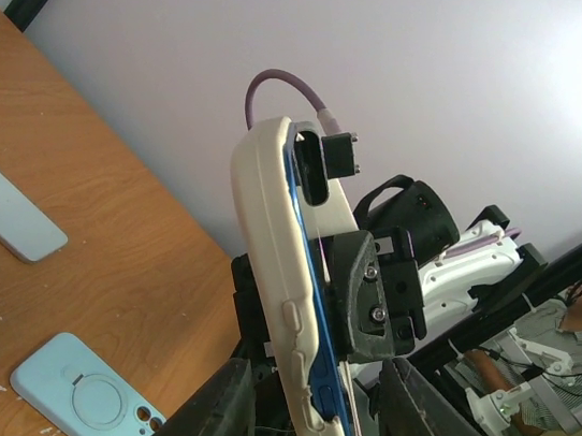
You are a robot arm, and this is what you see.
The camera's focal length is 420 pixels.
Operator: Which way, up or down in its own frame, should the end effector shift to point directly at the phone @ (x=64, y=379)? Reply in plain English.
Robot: For pointing at the phone @ (x=64, y=379), the required vertical shift in the gripper frame is down.
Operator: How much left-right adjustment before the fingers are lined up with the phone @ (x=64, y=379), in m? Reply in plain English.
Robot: Measured sideways from the fingers, the position of the phone @ (x=64, y=379) is 0.233 m to the left.
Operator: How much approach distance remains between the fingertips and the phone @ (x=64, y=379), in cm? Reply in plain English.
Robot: Counting only the direction the gripper points, the phone @ (x=64, y=379) is ahead of the jaw tips by 21.9 cm.
